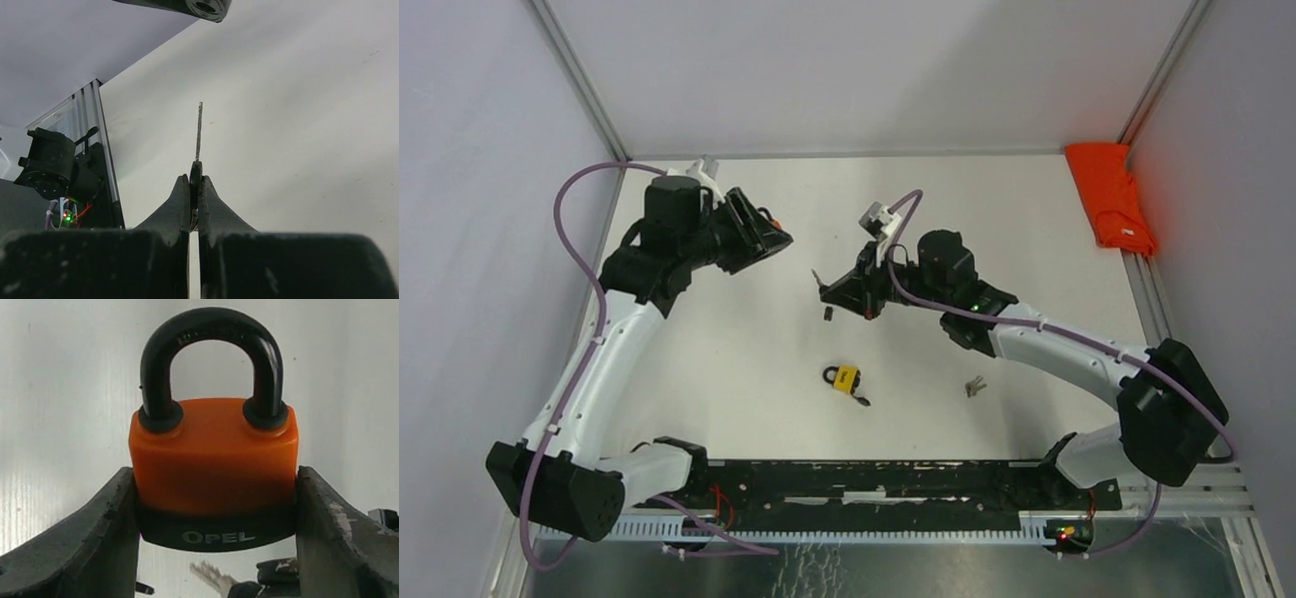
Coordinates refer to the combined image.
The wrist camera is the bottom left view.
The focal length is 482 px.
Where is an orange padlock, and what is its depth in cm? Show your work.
Position in the image: (215, 462)
Endpoints: (130, 429), (298, 429)
Apparent span = 298 - 130 = 168 px
Physical span ≈ 4.3 cm
Distance from the camera = focal length · physical span / apparent span = 482 · 4.3 / 168 = 12.3 cm
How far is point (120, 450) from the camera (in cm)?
42.5
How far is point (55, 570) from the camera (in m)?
0.074
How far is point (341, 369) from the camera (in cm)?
64.0
